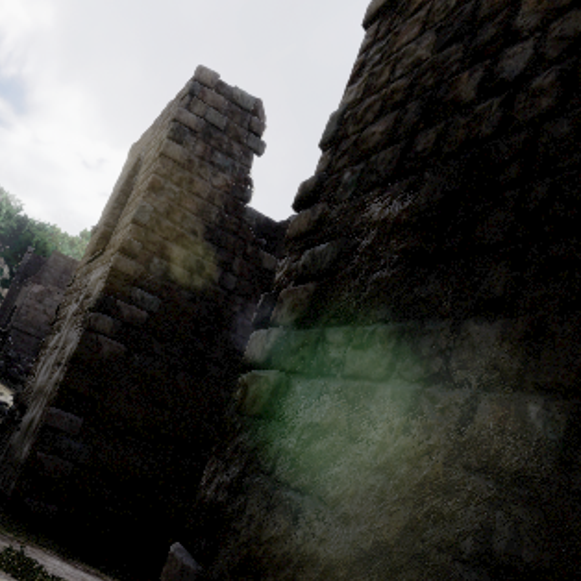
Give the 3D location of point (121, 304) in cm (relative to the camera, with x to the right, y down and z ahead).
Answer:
(-357, 29, 1208)

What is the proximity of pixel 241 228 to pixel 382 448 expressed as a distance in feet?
34.8

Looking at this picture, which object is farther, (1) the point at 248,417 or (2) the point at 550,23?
(1) the point at 248,417

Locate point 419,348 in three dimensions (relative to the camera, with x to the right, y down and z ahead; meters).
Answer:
(0.76, 0.35, 3.68)

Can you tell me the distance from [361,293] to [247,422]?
158 centimetres

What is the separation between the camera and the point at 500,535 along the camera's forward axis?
2671 mm

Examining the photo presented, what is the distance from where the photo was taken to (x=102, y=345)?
38.8 feet

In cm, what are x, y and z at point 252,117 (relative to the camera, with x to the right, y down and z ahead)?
(-95, -410, 1406)

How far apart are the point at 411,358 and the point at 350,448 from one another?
690mm

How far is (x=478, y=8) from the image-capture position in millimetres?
4911

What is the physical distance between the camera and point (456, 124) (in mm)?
4434

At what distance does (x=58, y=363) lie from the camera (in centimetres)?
1272

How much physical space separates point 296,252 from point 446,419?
2.87 m

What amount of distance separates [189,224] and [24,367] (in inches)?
739

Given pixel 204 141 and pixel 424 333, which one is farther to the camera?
pixel 204 141

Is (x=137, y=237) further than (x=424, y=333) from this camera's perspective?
Yes

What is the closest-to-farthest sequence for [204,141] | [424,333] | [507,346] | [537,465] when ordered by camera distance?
[537,465], [507,346], [424,333], [204,141]

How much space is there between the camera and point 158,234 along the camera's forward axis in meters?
12.7

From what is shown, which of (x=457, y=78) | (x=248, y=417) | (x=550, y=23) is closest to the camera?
(x=550, y=23)

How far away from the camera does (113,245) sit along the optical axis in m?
13.2

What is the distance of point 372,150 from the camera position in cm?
540

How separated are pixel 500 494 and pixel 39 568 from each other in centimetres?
761

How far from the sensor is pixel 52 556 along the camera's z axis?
898 cm
